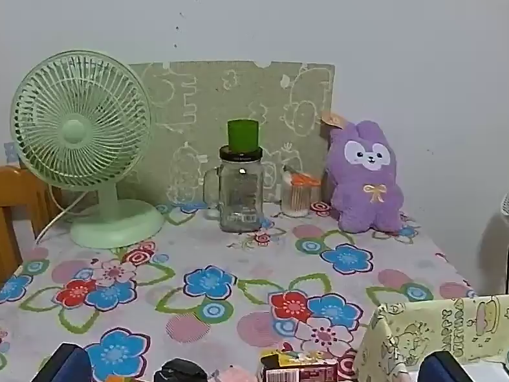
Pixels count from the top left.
Operator: To increase the gap between the purple plush rabbit and the green desk fan by moving only the purple plush rabbit, do I sweep it left or right in the image?
Robot: right
Operator: Is the x-value of the toothpick jar larger than that of the green desk fan in the image?
Robot: yes
Operator: Scanning this image left to right, as in English, would you reach the purple plush rabbit before or after the centre?
Robot: after
